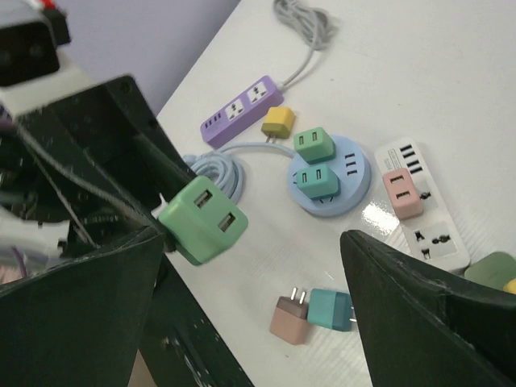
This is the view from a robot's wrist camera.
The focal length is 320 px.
If the gripper ignored the item closer to the image's top edge, which of the teal plug near [318, 181] or the white power strip would it pick?
the white power strip
If you flipped this picture across its horizontal axis, on which side of the teal plug near [318, 181] would the white power strip be: left or right?
right
If the teal plug near [318, 181] slid steadily rightward across the picture while the white power strip stayed put, would their side-to-side gap shrink at first?
yes
Starting your eye at the pink plug near [407, 205] in the image and moving it to the green plug near [314, 144], does your gaze move left or right?
left
The gripper is over the green plug near [314, 144] and must go to the pink plug near [407, 205]. Which way across the image should it move, right or left?
right
